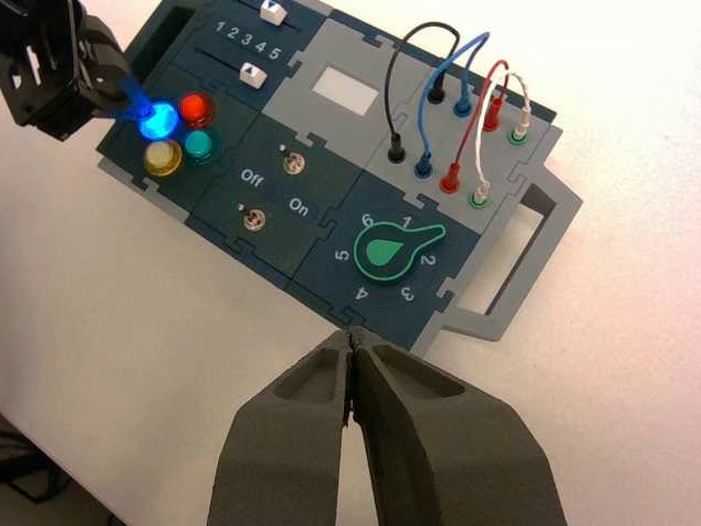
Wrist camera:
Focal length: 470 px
Operator: At what distance from the camera does the knob at (395, 249) appear? Answer in a sentence.
Robot: The depth is 323 millimeters.
Operator: Guess how far the spot at (668, 496) is from the lens. Tell me briefly.
Robot: Looks like 367 millimeters.
Operator: What is the distance between the knob at (395, 249) and the spot at (668, 496), measured point to point? Answer in a sentence.
Robot: It comes to 287 millimeters.
Operator: What's the camera depth reading for the spot at (579, 444)? Tell me briefly.
Robot: Looks like 381 millimeters.
Operator: How far back from the lens is the spot at (286, 329)? Tell me briefly.
Robot: 427 millimeters or so.
